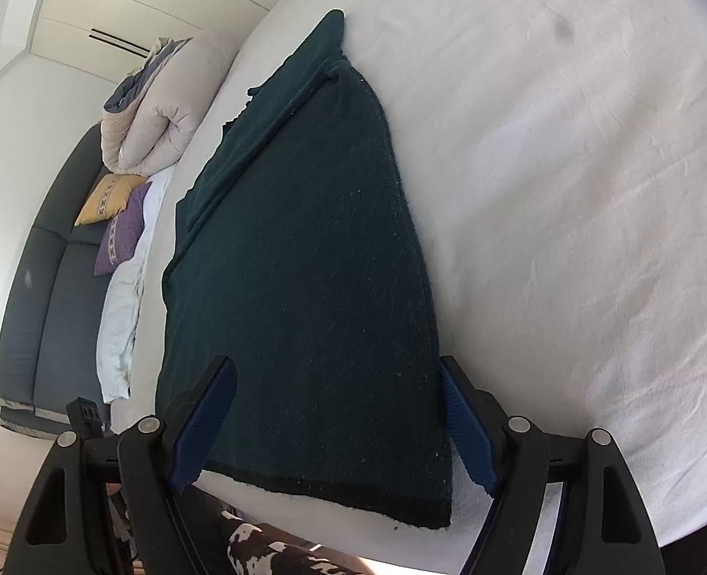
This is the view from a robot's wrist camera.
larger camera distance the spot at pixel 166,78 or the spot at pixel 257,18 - the spot at pixel 257,18
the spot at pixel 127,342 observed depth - 100.9 centimetres
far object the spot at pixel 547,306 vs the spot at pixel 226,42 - the spot at pixel 226,42
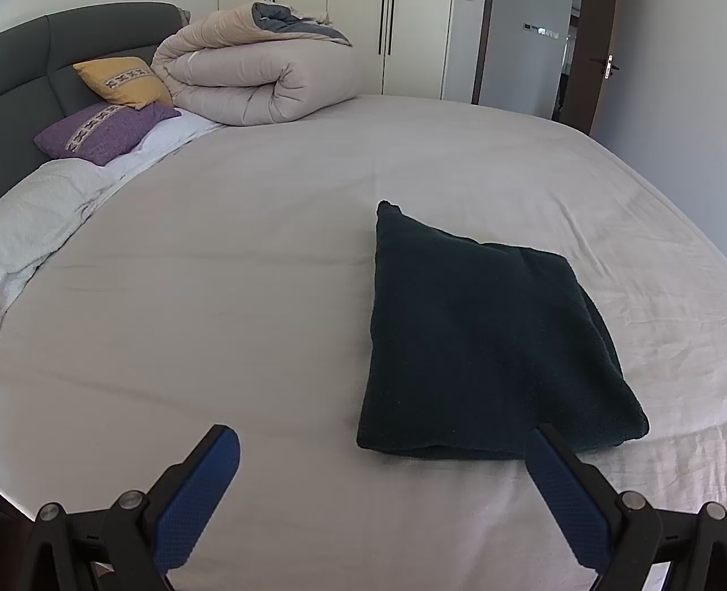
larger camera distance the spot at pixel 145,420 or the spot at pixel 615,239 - the spot at pixel 615,239
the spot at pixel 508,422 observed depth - 22.4 centimetres
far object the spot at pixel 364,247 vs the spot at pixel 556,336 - the spot at pixel 364,247
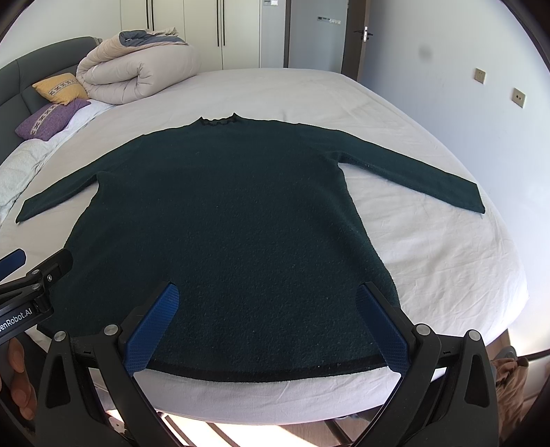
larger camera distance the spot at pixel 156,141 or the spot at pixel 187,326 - the spot at pixel 156,141
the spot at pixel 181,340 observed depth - 20.5 centimetres
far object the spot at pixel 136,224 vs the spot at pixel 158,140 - the spot at pixel 158,140
